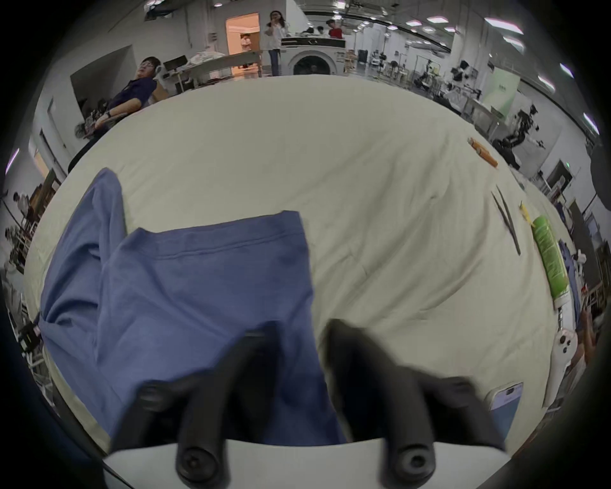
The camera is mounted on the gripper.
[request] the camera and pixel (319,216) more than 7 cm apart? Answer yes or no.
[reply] yes
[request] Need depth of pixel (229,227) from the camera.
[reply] 15.1 cm
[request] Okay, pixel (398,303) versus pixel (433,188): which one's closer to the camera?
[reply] pixel (398,303)
